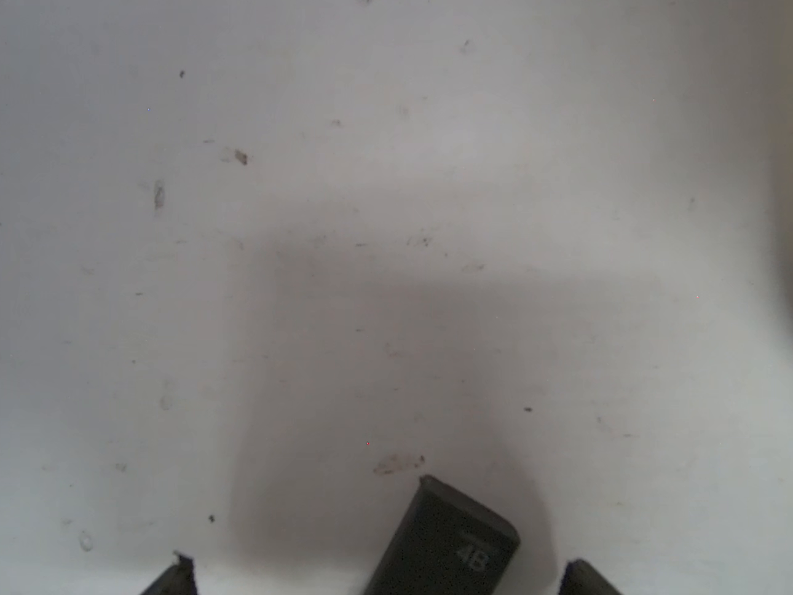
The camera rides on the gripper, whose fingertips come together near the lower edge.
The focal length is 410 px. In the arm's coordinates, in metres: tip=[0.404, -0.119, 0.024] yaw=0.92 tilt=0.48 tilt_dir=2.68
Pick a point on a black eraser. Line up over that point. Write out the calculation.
Black eraser: at (428, 593)
Going straight down, the gripper lands at: (373, 571)
Error right in the image ≈ 0.013 m
Error up in the image ≈ -0.004 m
Image right, in the arm's axes = (cos(yaw), sin(yaw)) = (cos(0.92), sin(0.92)) = (0.606, 0.796)
Image up, in the arm's axes = (-sin(yaw), cos(yaw)) = (-0.796, 0.606)
Move = error right * image right + error up * image up = 0.013 * (0.606, 0.796) + (-0.004) * (-0.796, 0.606) = (0.011, 0.008) m
New position = tip + move = (0.404, -0.119) + (0.011, 0.008) = (0.415, -0.111) m
Length of the move = sqrt(0.011^2 + 0.008^2) = 0.014 m
Already lined up (within 0.02 m)? 0.014 < 0.02, so yes
